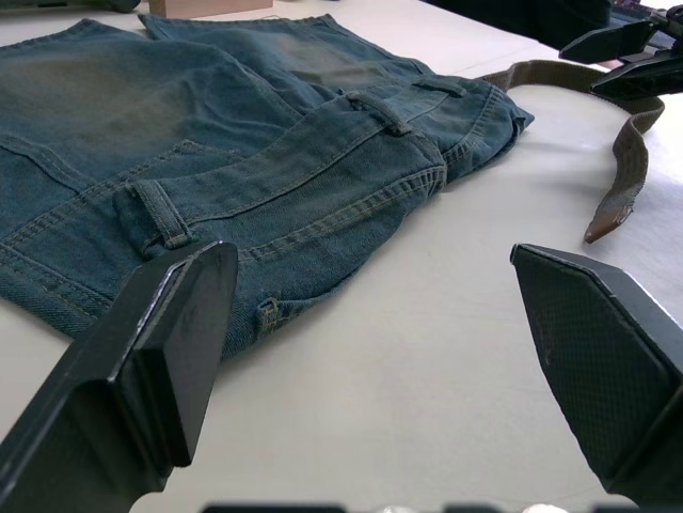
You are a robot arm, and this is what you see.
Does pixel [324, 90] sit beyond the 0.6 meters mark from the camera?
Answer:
no
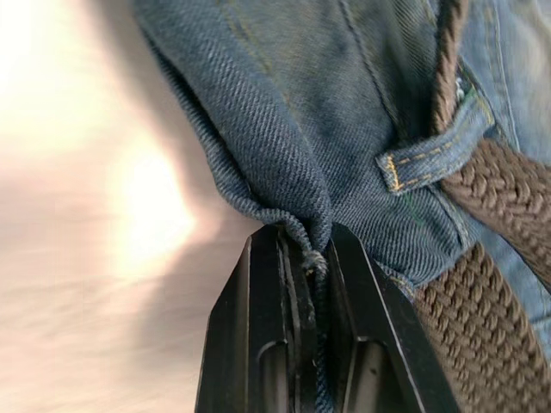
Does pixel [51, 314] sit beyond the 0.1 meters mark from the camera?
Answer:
no
